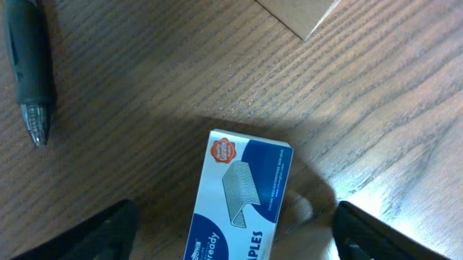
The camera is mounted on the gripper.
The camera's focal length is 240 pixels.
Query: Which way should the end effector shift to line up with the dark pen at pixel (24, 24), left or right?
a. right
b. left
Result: b.
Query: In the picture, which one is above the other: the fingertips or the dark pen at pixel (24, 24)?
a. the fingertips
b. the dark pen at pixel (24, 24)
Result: b.
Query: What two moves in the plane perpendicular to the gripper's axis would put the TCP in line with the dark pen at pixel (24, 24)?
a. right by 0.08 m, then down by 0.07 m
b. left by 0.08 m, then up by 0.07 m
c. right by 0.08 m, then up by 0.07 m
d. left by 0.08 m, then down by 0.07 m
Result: b.
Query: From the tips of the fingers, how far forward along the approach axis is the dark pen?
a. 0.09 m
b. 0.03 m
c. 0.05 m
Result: b.
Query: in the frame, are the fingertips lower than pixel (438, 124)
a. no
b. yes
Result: b.
